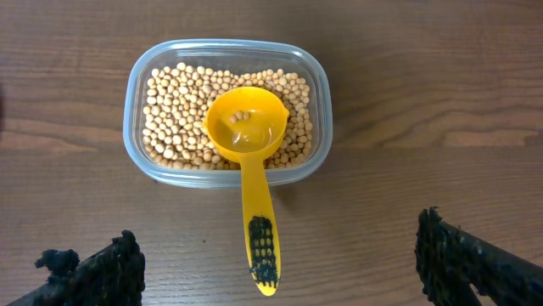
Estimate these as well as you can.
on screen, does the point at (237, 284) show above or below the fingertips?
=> Below.
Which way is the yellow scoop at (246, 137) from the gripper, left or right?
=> Left.
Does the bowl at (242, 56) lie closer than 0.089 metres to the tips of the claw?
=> No.
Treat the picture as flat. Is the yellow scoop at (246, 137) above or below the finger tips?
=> Above.
